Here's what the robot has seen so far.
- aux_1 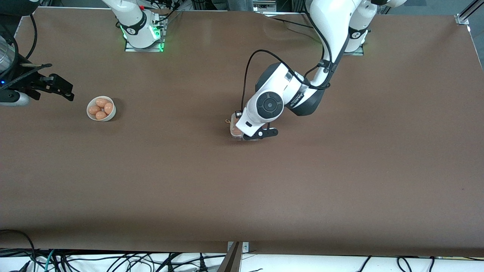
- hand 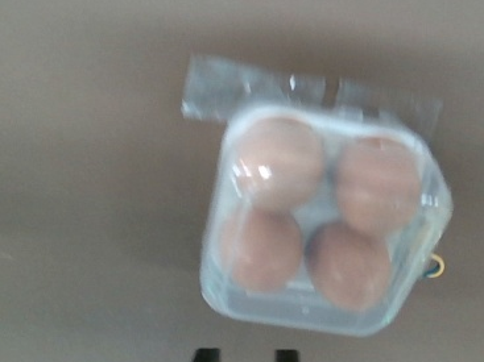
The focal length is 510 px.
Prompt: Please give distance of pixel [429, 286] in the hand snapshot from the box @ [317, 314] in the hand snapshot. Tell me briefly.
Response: That's roughly 7.5 centimetres.

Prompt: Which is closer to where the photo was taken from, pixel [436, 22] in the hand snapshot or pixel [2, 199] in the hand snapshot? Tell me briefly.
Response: Pixel [436, 22] in the hand snapshot is closest.

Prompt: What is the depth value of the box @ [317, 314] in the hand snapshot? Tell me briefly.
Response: Roughly 29.9 centimetres.

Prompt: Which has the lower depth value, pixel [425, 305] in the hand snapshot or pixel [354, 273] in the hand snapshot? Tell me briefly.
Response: The nearer one is pixel [354, 273] in the hand snapshot.

